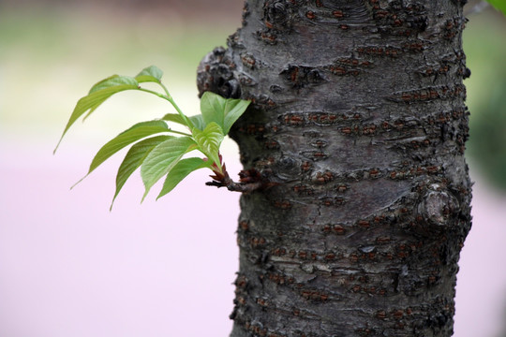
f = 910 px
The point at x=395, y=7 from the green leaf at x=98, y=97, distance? Just about 26.0 cm.
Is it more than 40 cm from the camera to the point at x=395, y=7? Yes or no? Yes
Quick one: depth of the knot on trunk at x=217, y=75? Approximately 83.2 cm.
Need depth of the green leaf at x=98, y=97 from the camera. The camera is 75.7 cm from the green leaf at x=98, y=97.
